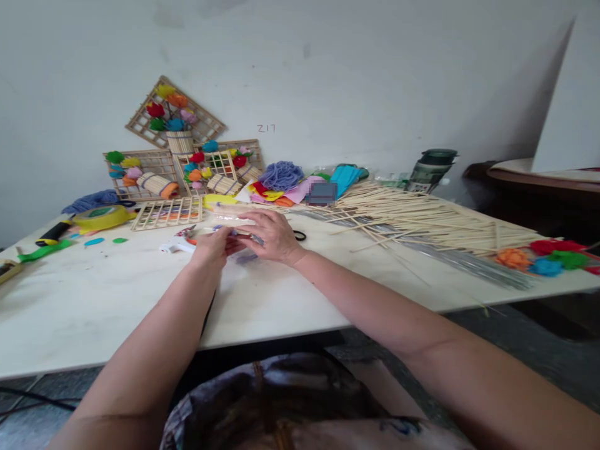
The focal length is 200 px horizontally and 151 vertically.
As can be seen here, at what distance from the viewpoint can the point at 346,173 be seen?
2.437ft

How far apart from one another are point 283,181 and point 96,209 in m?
0.576

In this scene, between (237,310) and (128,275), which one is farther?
(128,275)

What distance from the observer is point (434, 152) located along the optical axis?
630 mm

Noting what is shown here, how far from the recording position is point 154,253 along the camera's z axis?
371 millimetres

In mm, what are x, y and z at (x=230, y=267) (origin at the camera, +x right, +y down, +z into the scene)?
(-132, 109, 354)

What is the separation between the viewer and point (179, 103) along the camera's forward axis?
48.3 centimetres

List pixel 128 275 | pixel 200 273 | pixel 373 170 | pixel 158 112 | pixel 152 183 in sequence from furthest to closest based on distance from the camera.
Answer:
1. pixel 373 170
2. pixel 152 183
3. pixel 158 112
4. pixel 128 275
5. pixel 200 273

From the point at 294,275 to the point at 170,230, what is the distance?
13.67 inches

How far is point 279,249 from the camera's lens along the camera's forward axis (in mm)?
311

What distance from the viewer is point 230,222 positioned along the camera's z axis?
1.216 ft

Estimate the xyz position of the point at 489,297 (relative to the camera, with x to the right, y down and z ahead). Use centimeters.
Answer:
(27.1, 14.3, 36.3)

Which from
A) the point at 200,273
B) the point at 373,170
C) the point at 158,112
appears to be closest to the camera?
the point at 200,273

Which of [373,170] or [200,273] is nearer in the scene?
[200,273]

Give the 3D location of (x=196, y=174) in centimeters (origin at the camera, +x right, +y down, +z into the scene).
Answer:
(-31.8, -20.8, 54.8)

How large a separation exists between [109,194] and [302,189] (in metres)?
0.676

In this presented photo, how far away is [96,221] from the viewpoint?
1.370 ft

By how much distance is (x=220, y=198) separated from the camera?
616 millimetres

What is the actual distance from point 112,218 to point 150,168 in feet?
0.939

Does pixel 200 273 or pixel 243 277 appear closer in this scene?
pixel 200 273

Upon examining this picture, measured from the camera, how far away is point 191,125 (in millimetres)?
574

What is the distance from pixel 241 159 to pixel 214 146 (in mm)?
104

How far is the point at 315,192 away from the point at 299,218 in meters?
0.172
